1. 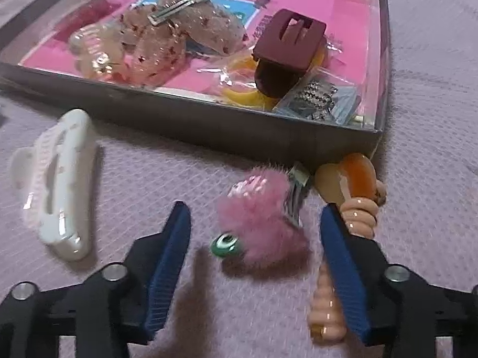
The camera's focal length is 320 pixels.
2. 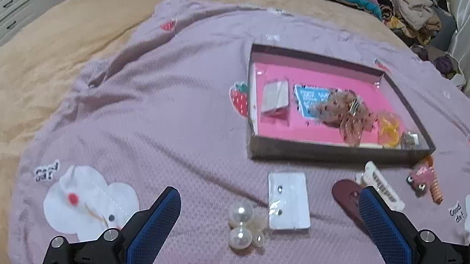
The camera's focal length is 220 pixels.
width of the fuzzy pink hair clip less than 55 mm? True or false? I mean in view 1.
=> True.
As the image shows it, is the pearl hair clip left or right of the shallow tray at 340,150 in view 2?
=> Left.
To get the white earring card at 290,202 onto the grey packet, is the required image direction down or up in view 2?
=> Up.
